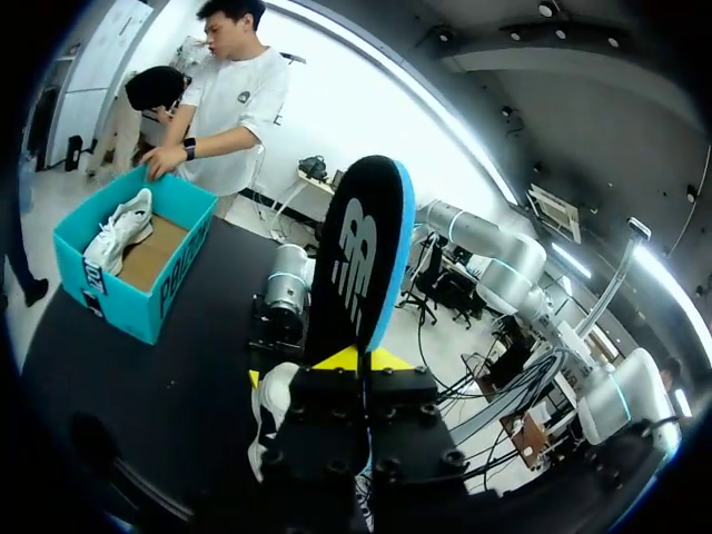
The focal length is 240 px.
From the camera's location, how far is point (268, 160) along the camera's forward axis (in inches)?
113.66

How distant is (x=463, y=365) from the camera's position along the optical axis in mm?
2861

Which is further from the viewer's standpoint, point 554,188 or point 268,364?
point 554,188

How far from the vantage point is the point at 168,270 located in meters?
0.319

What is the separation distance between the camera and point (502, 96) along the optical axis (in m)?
2.565

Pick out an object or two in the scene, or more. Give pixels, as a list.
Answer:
- insole [362, 261]

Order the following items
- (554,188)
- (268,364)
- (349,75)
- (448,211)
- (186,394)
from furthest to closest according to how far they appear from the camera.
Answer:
(554,188) → (349,75) → (448,211) → (268,364) → (186,394)

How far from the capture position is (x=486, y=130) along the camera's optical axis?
3136 millimetres

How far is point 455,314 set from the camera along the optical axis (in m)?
4.402

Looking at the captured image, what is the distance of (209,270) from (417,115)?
143.91 inches

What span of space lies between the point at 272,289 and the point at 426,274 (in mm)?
2797

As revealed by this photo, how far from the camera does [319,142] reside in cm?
296.3

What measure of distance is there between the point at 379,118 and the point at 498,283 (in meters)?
3.324

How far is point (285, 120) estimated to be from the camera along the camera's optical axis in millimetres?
2643

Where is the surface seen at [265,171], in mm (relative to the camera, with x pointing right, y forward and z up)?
(-1354, 2960, 1280)

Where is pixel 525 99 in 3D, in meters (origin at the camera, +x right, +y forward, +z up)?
(2.457, 2.188, 2.426)

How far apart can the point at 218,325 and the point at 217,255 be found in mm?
274

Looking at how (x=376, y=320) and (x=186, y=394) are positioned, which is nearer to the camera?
(x=376, y=320)
